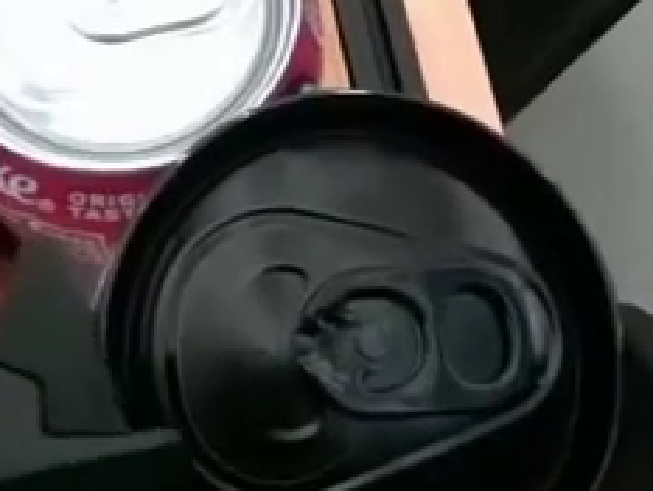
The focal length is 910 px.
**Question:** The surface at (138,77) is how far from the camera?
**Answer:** roughly 12.6 cm

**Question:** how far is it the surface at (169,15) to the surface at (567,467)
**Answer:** roughly 8.0 cm

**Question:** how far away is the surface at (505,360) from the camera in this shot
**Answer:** roughly 9.6 cm

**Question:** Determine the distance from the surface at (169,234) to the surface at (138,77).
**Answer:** roughly 3.6 cm

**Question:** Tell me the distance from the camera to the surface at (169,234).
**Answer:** roughly 9.9 cm

